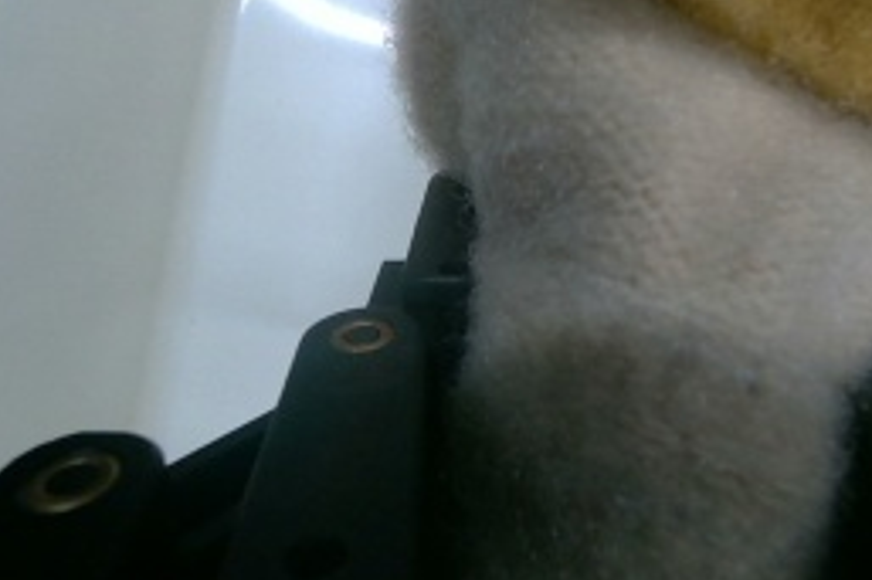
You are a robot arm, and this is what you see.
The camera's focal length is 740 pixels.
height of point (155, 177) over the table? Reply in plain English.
It's 0.0 centimeters up.

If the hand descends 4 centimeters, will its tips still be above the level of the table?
Yes.

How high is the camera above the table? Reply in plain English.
It's 20.2 centimeters up.

